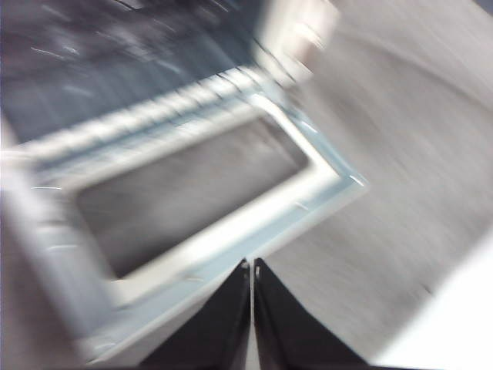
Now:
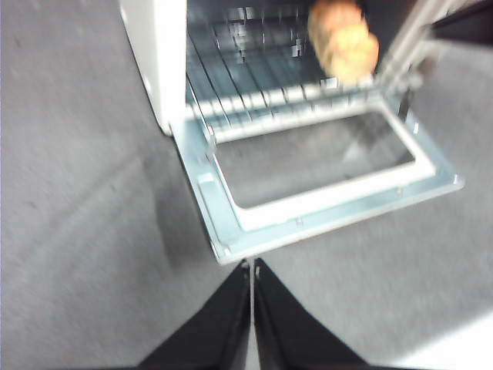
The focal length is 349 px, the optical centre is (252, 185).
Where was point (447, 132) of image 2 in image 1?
[344, 127]
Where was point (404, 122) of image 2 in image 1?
[296, 122]
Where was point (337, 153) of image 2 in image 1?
[232, 172]
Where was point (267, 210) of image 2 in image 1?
[148, 272]
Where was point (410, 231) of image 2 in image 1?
[321, 246]
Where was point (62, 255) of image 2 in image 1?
out of view
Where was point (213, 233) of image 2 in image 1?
[76, 325]
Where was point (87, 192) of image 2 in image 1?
out of view
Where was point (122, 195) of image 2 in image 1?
out of view
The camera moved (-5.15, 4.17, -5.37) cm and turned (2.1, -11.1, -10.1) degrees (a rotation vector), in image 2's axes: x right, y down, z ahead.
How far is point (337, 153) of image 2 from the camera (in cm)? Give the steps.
In image 1: (232, 172)
Lens distortion: small
With the camera's turn undone = (232, 172) rotated by (-2.1, 11.1, 10.1) degrees = (301, 187)
Shift in x = 301 − 337 = -36 px
Pixels from centre = 301 − 252 = 49 px
Depth = (focal length × move right − pixels from centre × move ahead) ÷ shift = (349 × (-5.15) − 49 × (-5.37)) ÷ (-36) = (-1797.35 − (-263.13)) ÷ (-36) = -1534.22 ÷ (-36) = 42.6 cm
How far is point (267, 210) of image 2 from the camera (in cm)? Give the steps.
In image 1: (148, 272)
Lens distortion: small
With the camera's turn undone = (148, 272) rotated by (-2.1, 11.1, 10.1) degrees = (203, 269)
Shift in x = 203 − 267 = -64 px
Pixels from centre = 203 − 252 = -49 px
Depth = (focal length × move right − pixels from centre × move ahead) ÷ shift = (349 × (-5.15) − (-49) × (-5.37)) ÷ (-64) = (-1797.35 − 263.13) ÷ (-64) = -2060.48 ÷ (-64) = 32.2 cm
